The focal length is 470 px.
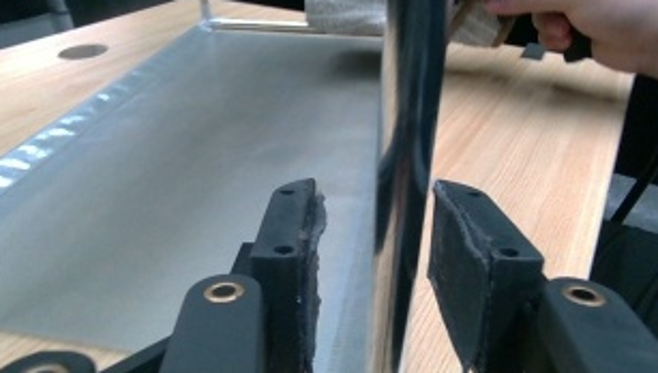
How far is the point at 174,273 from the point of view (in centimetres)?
23.1

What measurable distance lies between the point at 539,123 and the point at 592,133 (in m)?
0.039

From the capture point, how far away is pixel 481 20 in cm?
38.4

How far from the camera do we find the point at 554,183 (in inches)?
11.59

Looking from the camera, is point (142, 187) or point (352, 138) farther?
point (352, 138)

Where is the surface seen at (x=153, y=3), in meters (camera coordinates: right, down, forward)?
(-0.818, -0.852, 2.175)

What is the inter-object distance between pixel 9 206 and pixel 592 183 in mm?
359

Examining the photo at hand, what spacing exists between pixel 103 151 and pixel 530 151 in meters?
0.302

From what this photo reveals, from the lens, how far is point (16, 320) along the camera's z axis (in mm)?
206

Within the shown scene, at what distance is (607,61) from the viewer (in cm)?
36.2

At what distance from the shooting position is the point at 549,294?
0.070m

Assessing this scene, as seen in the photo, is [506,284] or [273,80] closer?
[506,284]

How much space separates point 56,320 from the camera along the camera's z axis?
0.677 feet

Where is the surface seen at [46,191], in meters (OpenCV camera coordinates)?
(-0.176, 0.003, 0.289)

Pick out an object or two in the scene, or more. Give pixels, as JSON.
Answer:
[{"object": "shiny upright post", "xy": [412, 97]}]

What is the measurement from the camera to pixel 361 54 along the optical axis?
0.497 meters

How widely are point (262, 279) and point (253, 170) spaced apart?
0.237m

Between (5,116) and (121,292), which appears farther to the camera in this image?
(5,116)
